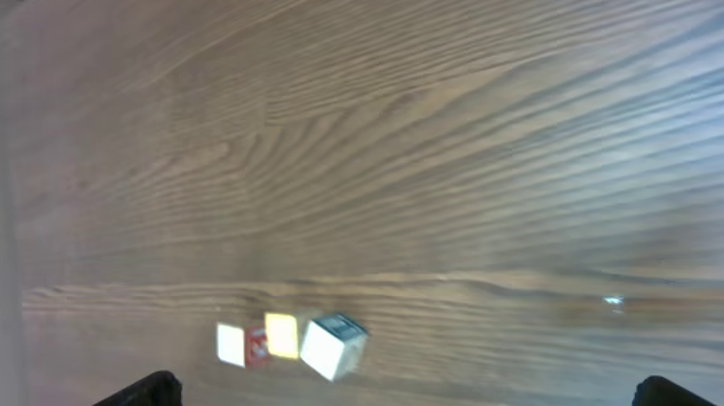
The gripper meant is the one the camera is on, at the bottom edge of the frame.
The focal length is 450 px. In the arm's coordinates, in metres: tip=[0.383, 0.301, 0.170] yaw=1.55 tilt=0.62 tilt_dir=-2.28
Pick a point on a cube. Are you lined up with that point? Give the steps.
Cube: at (334, 339)
Going straight down, the gripper lands at: (573, 282)
Gap right in the image ≈ -0.148 m
Gap up in the image ≈ -0.047 m
Image right, in the arm's axes = (cos(yaw), sin(yaw)) = (cos(1.55), sin(1.55)) = (0.021, 1.000)
Image up, in the arm's axes = (-sin(yaw), cos(yaw)) = (-1.000, 0.021)
Move = gap right * image right + gap up * image up = -0.148 * (0.021, 1.000) + (-0.047) * (-1.000, 0.021) = (0.044, -0.149) m
Target = tip + move = (0.383, 0.301) + (0.044, -0.149) = (0.427, 0.152) m
Length of the move = sqrt(0.044^2 + (-0.149)^2) = 0.155 m
Lined up (within 0.02 m)? 0.155 >= 0.02, so no
